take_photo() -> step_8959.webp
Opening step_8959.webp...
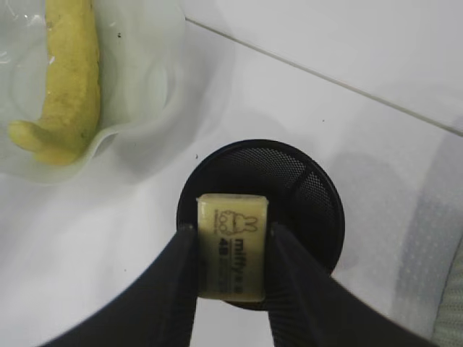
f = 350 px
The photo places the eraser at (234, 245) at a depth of 11.0 centimetres.
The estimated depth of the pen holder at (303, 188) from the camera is 20.0 centimetres.
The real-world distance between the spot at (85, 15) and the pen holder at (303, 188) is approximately 23.1 centimetres.
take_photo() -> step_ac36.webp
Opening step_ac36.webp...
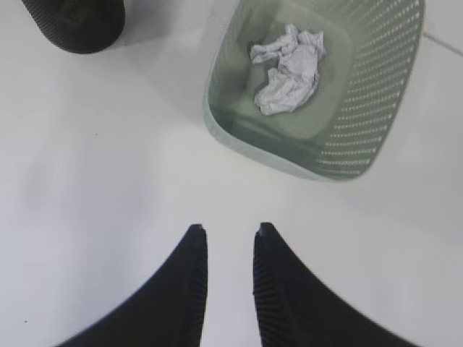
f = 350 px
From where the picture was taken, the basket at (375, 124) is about 30.8 centimetres away.
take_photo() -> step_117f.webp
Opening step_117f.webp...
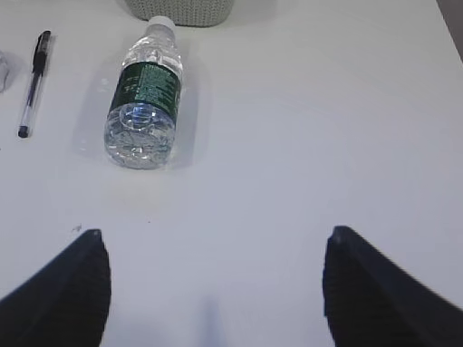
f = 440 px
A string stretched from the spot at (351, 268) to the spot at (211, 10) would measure 45.6 centimetres.
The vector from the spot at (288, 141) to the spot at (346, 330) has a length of 33.5 centimetres.
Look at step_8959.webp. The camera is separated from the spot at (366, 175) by 28.5 centimetres.
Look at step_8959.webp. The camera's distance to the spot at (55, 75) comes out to 27.5 centimetres.
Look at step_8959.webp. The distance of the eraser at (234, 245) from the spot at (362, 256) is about 18.8 centimetres.
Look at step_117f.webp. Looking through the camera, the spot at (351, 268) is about 10.0 centimetres away.
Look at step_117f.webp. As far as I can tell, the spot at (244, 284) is 34.7 centimetres from the camera.
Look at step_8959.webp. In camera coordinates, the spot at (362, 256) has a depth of 26.5 centimetres.
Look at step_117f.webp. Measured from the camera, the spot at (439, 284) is 36.2 centimetres away.
